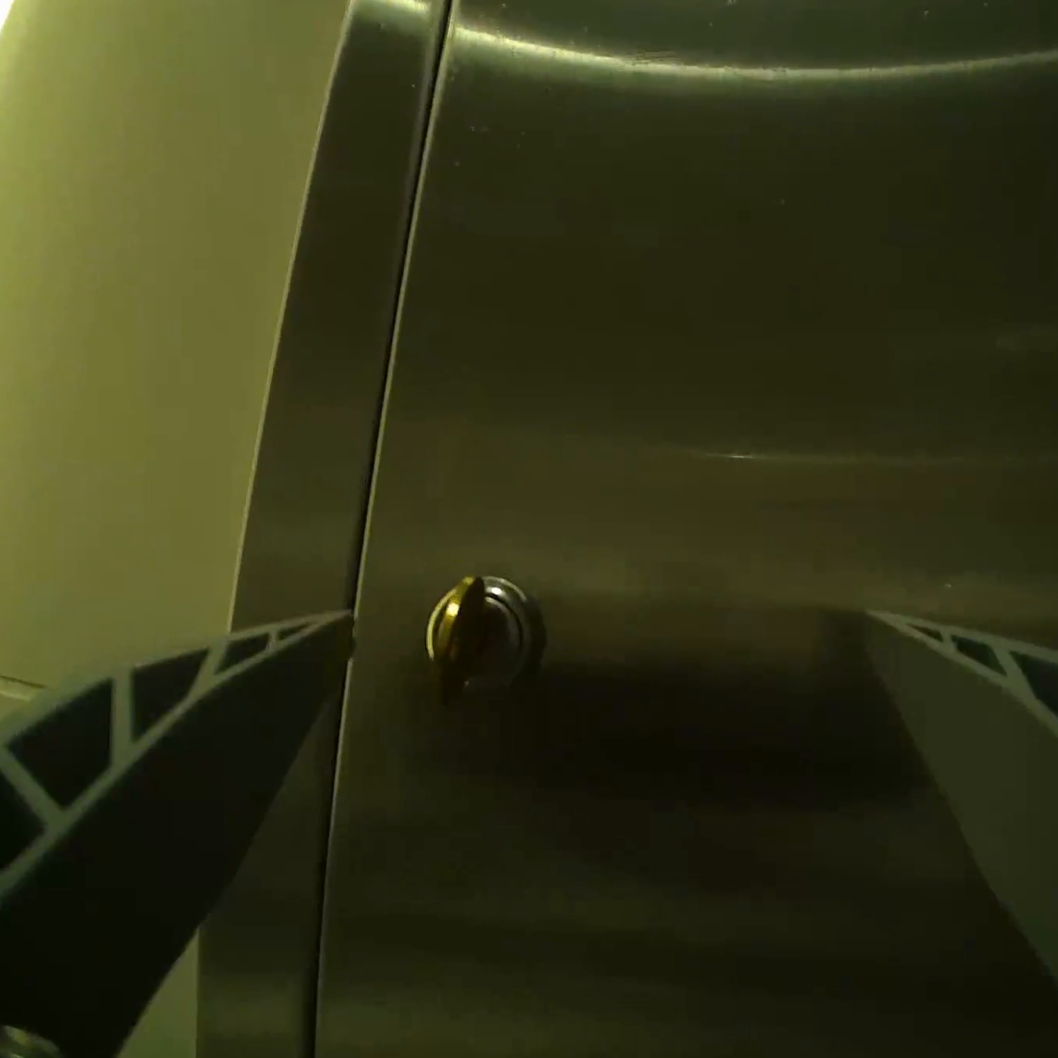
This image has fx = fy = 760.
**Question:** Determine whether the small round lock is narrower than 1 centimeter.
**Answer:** No.

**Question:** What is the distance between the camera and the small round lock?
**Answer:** 14 centimeters.

